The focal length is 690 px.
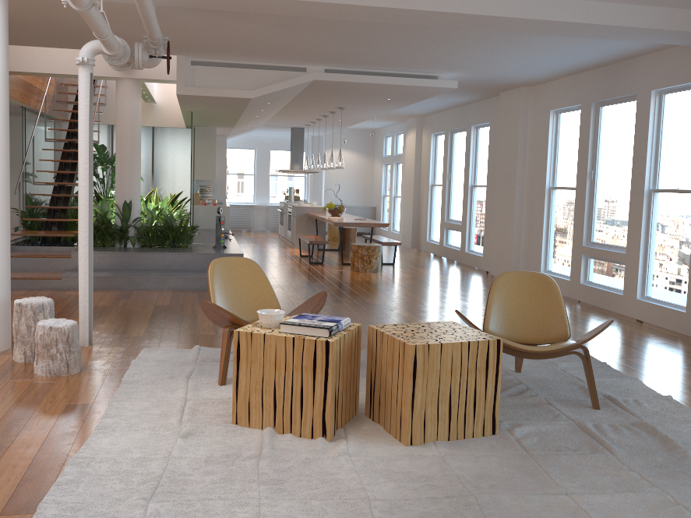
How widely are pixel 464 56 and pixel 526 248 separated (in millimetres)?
3237

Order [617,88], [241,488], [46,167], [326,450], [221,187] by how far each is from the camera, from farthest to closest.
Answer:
[221,187]
[46,167]
[617,88]
[326,450]
[241,488]

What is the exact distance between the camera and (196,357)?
16.3 feet

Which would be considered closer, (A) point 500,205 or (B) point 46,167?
(A) point 500,205

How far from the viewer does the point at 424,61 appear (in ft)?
25.5

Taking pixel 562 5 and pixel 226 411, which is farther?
pixel 562 5

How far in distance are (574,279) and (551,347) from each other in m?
4.56

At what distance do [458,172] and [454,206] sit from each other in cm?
61

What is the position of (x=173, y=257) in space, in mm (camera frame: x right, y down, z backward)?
(-2155, -20, -8593)

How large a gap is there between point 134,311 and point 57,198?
4.08 meters

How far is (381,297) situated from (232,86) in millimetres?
3052

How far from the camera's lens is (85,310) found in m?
5.19

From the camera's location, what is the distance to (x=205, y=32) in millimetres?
6564

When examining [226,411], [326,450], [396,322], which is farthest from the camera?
[396,322]

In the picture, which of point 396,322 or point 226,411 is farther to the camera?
point 396,322

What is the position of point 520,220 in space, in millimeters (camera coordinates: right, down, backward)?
(2458, -549, -9758)

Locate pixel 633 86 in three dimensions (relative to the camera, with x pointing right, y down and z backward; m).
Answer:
(3.02, -1.81, -7.29)

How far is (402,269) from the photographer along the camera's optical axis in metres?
10.7

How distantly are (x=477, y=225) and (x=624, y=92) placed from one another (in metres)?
4.34

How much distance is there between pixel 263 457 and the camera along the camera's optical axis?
10.5 ft

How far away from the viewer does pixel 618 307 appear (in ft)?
24.7

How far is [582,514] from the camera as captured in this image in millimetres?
2806

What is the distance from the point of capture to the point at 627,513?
2.85 meters
